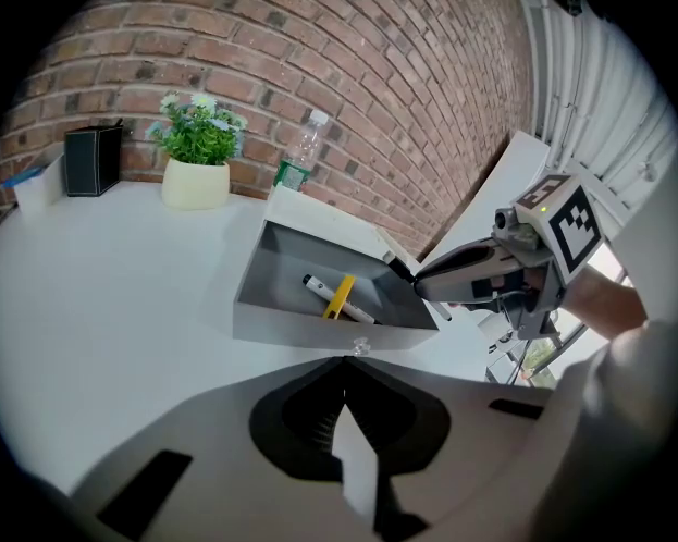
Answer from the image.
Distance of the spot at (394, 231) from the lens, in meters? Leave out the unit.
0.813
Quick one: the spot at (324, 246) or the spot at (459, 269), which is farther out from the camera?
spot at (324, 246)
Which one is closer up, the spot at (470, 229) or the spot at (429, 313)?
spot at (429, 313)
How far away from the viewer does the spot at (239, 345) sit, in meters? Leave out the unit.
0.125
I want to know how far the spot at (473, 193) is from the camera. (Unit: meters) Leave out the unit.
0.971
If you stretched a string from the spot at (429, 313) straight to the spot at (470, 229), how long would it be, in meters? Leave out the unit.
1.086
